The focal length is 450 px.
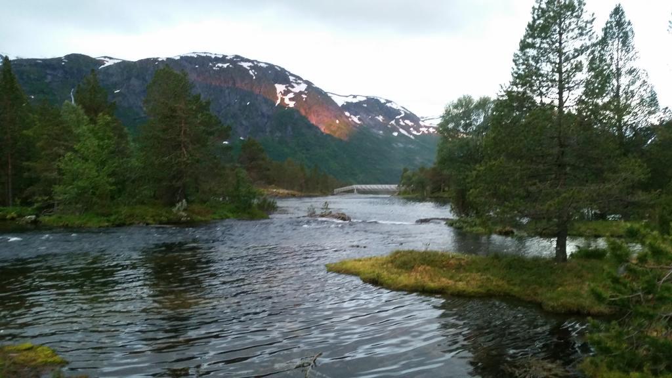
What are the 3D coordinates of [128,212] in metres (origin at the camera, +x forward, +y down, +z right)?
(49.25, 2.53, -22.44)

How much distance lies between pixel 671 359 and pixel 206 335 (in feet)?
37.7

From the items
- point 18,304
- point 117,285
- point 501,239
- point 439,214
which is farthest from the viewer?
point 439,214

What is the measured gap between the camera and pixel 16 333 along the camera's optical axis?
13586 millimetres

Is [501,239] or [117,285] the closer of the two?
[117,285]

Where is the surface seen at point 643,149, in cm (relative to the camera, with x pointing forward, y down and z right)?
(3903, -341, 2641)

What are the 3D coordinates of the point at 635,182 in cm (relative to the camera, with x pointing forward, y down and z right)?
(1950, -27, 1286)

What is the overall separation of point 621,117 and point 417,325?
13.4m

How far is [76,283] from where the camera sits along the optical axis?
2059cm

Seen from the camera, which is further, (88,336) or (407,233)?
(407,233)

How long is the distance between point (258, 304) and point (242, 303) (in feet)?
2.18

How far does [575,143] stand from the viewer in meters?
19.7

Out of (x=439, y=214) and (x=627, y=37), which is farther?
(x=439, y=214)

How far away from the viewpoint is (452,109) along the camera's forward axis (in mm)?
68688

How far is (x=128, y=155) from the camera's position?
60.9 metres

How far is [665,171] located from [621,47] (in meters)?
20.2

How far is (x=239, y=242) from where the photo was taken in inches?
1400

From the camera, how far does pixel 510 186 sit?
20375mm

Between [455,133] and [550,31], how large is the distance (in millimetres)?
44830

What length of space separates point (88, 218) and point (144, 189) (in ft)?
26.3

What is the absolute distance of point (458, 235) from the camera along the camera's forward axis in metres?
39.0

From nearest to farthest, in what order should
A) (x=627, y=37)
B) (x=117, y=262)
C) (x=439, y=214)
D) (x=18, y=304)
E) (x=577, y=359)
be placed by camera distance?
1. (x=577, y=359)
2. (x=18, y=304)
3. (x=117, y=262)
4. (x=627, y=37)
5. (x=439, y=214)

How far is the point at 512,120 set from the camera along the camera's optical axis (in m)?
21.3
